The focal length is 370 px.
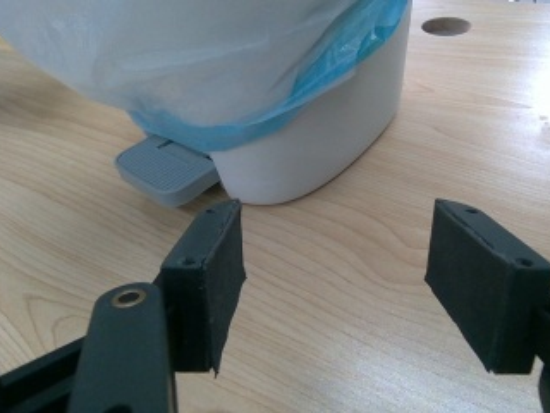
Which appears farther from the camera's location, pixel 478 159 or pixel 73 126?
pixel 73 126

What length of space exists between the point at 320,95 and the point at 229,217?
11.6 centimetres

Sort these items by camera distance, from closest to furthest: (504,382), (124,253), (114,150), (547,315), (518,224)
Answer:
(547,315), (504,382), (518,224), (124,253), (114,150)

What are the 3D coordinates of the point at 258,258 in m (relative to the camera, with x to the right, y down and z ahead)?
(-0.009, 0.029, 0.208)

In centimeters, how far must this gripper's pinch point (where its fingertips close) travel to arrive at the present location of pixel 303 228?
10.7

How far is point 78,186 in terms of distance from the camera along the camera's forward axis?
282 mm

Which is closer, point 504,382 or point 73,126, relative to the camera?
point 504,382

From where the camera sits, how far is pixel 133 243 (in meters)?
0.233

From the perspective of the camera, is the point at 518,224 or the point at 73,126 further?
the point at 73,126

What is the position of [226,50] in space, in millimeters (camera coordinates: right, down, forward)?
(-19, -62, 150)

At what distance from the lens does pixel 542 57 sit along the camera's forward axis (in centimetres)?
30.6

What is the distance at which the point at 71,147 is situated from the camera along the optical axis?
32.3 centimetres

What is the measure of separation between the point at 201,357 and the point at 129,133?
0.937 ft

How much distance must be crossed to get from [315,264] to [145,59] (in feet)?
0.408

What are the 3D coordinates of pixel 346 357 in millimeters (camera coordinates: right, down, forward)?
(31, 66, 162)

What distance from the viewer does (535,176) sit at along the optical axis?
0.701 ft

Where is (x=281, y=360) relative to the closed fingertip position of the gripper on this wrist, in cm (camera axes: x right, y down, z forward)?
(-1.5, 6.2, 5.5)

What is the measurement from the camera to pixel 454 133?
25.4 cm

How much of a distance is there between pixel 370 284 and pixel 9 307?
0.196 meters

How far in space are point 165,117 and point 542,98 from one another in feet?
0.881

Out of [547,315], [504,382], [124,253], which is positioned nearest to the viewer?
[547,315]

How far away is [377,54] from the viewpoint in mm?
205

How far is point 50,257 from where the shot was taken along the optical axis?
236 millimetres

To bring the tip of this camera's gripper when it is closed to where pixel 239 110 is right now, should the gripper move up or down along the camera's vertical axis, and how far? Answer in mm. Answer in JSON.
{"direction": "up", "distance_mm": 50}

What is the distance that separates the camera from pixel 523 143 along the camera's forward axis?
23.5 centimetres

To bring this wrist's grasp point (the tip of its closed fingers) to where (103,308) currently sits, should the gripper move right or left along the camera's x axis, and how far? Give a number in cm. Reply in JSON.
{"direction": "left", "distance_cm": 4.6}

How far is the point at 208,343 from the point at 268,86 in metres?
0.120
